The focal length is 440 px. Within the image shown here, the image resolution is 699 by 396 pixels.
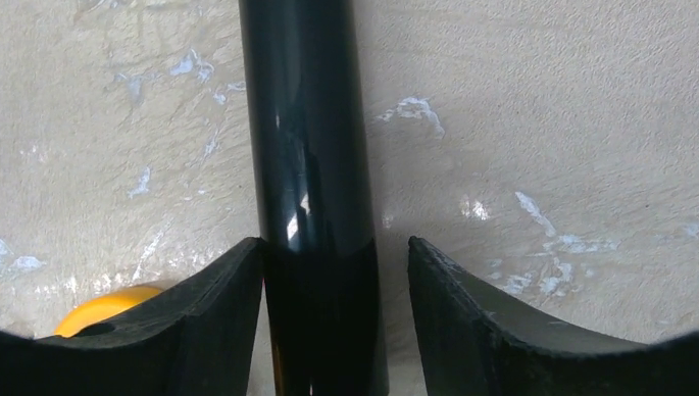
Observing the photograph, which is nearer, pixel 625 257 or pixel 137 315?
pixel 137 315

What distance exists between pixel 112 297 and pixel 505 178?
0.140 meters

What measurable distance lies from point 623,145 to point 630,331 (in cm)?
6.0

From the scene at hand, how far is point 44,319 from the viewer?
0.173m

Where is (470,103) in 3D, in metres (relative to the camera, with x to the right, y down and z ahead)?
(0.041, -0.032, 0.152)

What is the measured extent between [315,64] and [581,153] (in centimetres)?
9.1

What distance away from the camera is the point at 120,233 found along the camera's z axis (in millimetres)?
169

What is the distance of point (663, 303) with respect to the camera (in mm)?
144

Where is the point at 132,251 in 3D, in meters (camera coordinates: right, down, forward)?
(-0.084, 0.021, 0.168)

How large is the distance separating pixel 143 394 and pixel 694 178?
0.165 metres

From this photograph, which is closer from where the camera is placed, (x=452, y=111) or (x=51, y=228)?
(x=452, y=111)

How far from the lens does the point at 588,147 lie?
14.7cm

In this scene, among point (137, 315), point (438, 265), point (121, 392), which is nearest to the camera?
point (121, 392)

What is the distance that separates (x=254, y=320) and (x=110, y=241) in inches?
3.11

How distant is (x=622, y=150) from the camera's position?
5.73 inches

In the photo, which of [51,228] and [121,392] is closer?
[121,392]

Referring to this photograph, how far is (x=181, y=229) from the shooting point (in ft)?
0.543

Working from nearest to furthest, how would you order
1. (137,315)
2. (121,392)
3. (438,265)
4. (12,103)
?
(121,392) < (137,315) < (438,265) < (12,103)

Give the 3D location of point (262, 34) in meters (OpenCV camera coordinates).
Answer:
(-0.026, -0.049, 0.132)

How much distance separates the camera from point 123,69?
169 mm

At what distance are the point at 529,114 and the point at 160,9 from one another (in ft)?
0.465

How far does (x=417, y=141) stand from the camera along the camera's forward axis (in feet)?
0.506

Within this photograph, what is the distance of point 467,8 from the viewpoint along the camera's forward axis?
0.152 m
